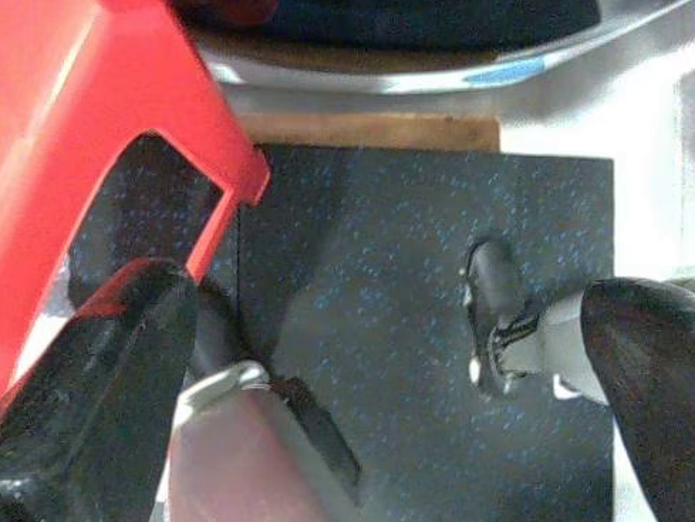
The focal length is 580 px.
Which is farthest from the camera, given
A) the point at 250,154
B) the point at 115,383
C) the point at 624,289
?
the point at 250,154

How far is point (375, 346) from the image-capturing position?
68.9cm

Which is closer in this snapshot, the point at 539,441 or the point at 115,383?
the point at 115,383

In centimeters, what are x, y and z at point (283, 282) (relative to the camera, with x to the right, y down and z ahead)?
(-7.4, 2.3, 66.5)

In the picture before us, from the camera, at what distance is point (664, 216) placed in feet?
2.25

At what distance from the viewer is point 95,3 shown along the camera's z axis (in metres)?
0.20

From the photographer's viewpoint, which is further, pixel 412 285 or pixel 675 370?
pixel 412 285

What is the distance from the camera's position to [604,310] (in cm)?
9.4

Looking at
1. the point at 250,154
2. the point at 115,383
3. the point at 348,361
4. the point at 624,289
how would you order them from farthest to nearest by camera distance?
the point at 348,361 > the point at 250,154 > the point at 624,289 > the point at 115,383

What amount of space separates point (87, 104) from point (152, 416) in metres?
0.17

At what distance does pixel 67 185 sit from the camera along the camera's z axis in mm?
225

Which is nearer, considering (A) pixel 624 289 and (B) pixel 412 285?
(A) pixel 624 289

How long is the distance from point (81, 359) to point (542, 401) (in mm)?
744

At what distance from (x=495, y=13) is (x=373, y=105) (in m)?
0.20

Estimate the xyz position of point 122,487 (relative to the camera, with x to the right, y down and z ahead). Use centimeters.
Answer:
(-2.7, 2.7, 7.0)

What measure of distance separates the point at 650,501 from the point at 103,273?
637 millimetres

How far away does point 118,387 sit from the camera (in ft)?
0.22

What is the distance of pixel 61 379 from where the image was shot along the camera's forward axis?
0.06 m

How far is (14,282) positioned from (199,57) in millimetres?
168

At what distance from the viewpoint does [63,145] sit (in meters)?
0.21

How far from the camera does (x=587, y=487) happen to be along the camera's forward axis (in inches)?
29.93

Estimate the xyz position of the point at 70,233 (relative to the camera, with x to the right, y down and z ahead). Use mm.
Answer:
(-119, -12, 243)

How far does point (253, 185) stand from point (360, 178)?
145 millimetres
